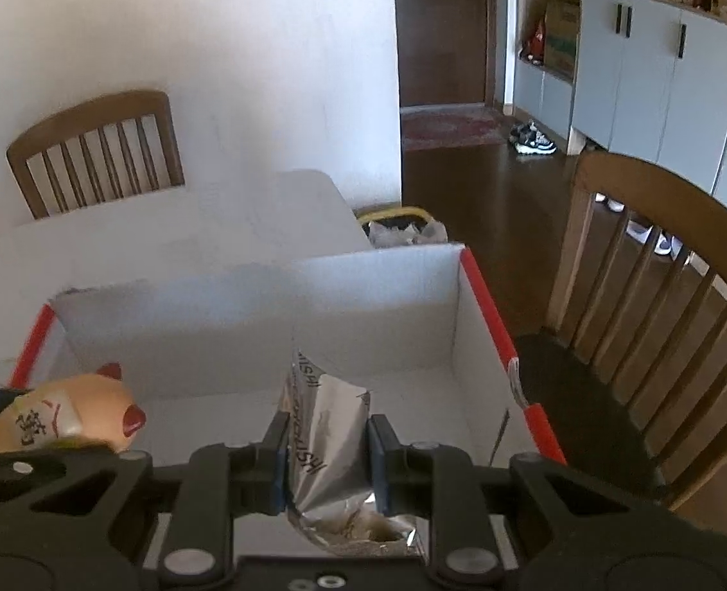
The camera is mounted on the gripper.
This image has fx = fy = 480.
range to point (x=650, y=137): 1.72 m
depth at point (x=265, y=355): 0.32 m
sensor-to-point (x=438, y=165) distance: 2.34 m
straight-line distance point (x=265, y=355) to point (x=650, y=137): 2.05 m
